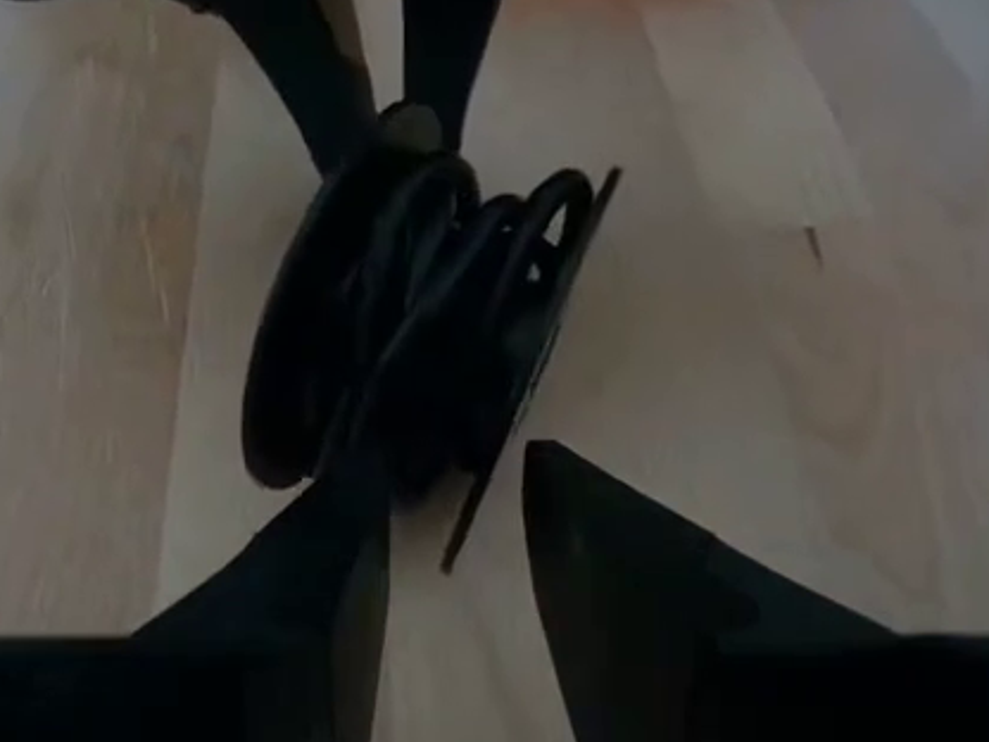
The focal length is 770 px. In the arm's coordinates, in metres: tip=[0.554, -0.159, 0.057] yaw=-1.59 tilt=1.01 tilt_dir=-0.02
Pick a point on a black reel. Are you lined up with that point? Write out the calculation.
Black reel: pixel (412, 315)
Spot straight below the gripper: (438, 583)
Error right in the picture ≈ -0.006 m
Error up in the picture ≈ 0.016 m
Picture right, in the arm's axes = (cos(yaw), sin(yaw)) = (cos(-1.59), sin(-1.59)) = (-0.019, -1.000)
Picture up, in the arm's axes = (-sin(yaw), cos(yaw)) = (1.000, -0.019)
Move = error right × picture right + error up × picture up = -0.006 × (-0.019, -1.000) + 0.016 × (1.000, -0.019) = (0.016, 0.006) m
New position = tip + move = (0.554, -0.159) + (0.016, 0.006) = (0.570, -0.153) m
Length of the move = √(0.016² + 0.006²) = 0.017 m
Lined up (within 0.02 m)? 0.017 < 0.02, so yes
